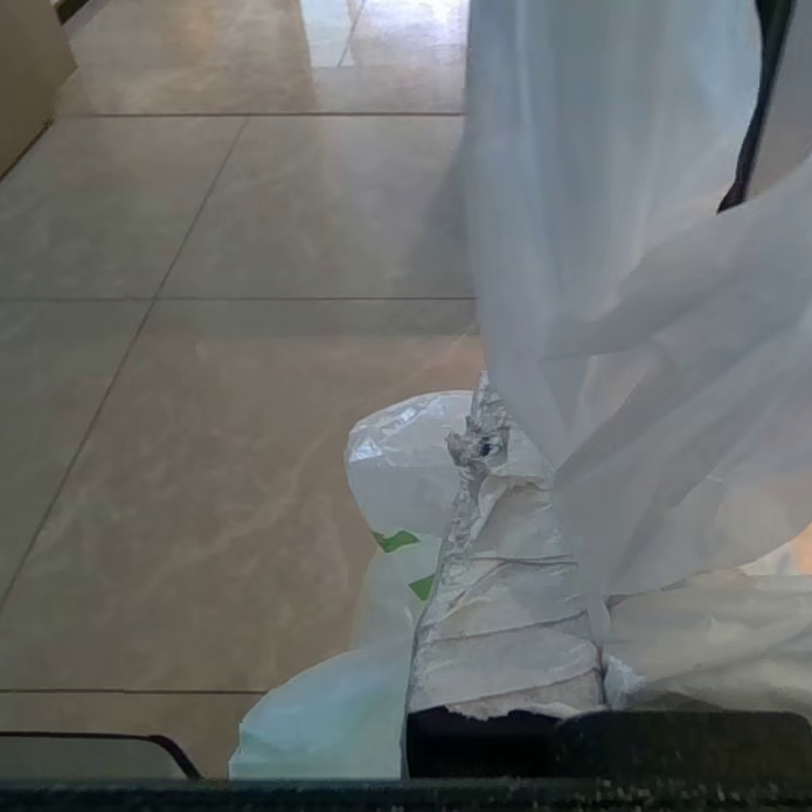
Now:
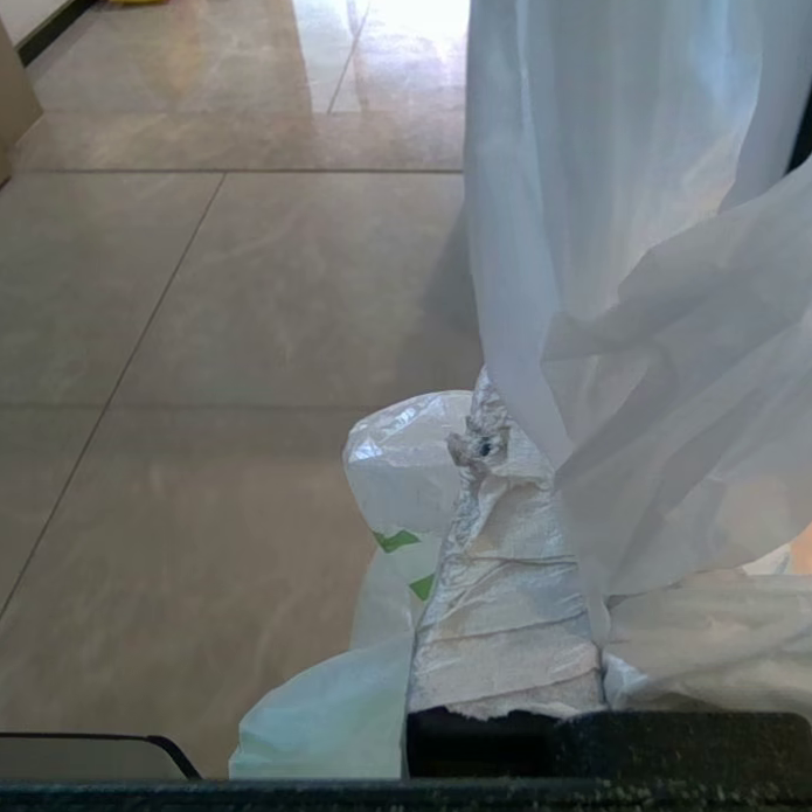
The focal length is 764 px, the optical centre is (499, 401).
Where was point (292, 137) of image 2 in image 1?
[307, 87]
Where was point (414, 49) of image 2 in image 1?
[415, 13]
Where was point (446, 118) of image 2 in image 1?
[445, 71]
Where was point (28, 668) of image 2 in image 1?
[105, 488]
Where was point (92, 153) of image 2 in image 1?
[126, 101]
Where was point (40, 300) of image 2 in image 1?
[89, 219]
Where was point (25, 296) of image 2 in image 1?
[75, 215]
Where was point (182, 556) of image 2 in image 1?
[228, 408]
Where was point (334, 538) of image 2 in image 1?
[356, 394]
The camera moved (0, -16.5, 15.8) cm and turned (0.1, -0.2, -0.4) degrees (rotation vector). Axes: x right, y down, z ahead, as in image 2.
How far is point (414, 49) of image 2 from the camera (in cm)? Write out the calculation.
Match in image 1: (415, 13)
Lens distortion: small
Corrected for the turn = (415, 13) rotated by (-0.1, 0.2, 0.4) degrees = (420, 14)
Parallax in y = 14 − 49 = -35 px
Pixels from centre = 14 − 401 = -387 px
Depth = (focal length × move down − pixels from centre × move ahead) ÷ parallax = (764 × (-16.5) − (-387) × 15.8) ÷ (-35) = (-12606 − (-6114.6)) ÷ (-35) = -6491.4 ÷ (-35) = 185.5 cm
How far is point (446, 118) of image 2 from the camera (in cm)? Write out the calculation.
Match in image 1: (445, 71)
Lens distortion: small
Corrected for the turn = (445, 71) rotated by (-0.1, 0.2, 0.4) degrees = (450, 72)
Parallax in y = 72 − 118 = -46 px
Pixels from centre = 72 − 401 = -329 px
Depth = (focal length × move down − pixels from centre × move ahead) ÷ parallax = (764 × (-16.5) − (-329) × 15.8) ÷ (-46) = (-12606 − (-5198.2)) ÷ (-46) = -7407.8 ÷ (-46) = 161.0 cm
